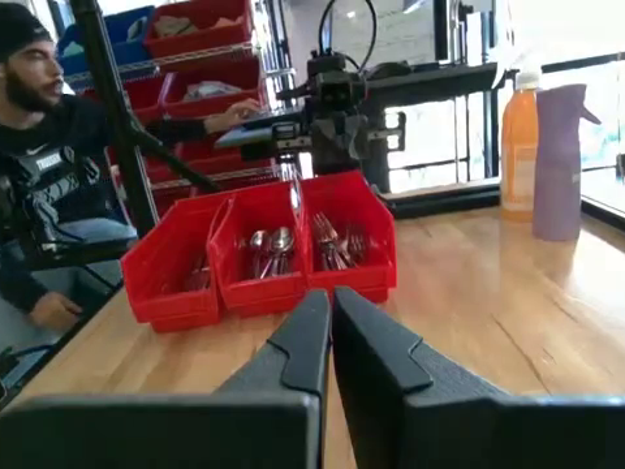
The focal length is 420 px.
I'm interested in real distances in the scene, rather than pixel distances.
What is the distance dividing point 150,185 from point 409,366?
0.773m

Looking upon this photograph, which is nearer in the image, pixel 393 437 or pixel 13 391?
pixel 393 437

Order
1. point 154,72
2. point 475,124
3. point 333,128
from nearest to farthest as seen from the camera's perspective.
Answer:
point 333,128 → point 154,72 → point 475,124

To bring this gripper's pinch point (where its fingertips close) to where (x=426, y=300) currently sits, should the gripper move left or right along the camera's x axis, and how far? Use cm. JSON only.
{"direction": "right", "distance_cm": 12.0}

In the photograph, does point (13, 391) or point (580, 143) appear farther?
point (580, 143)

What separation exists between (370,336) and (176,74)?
2581 mm

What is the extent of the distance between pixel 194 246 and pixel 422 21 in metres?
1.306

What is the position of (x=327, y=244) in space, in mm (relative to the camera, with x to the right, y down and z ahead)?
(21, 14, 622)

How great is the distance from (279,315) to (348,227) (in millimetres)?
252

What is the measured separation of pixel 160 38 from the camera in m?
2.247

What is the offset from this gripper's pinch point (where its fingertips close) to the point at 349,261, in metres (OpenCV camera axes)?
(0.045, 0.018, 0.476)

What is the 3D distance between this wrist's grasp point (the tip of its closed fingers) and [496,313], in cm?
37.2

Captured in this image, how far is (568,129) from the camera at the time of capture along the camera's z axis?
1.798ft

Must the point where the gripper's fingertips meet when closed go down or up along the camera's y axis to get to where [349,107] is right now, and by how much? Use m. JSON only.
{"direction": "up", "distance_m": 0.192}

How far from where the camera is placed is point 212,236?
1.666 feet

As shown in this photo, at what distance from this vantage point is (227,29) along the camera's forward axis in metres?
2.259

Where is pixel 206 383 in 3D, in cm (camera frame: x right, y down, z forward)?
(-9.8, 13.7, 38.4)

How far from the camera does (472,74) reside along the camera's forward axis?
3.459 ft

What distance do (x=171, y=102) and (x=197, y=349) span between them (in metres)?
2.208

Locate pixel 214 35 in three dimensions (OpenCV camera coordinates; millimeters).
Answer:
(-535, -1077, 2265)

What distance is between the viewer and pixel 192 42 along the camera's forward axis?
226.5cm

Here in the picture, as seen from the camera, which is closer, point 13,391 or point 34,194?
point 13,391

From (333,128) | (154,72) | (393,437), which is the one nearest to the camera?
(393,437)

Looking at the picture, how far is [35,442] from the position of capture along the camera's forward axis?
0.033 meters

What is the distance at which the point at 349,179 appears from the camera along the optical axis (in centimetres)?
70.4

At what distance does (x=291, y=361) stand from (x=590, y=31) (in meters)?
3.710

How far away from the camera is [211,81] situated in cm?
238.2
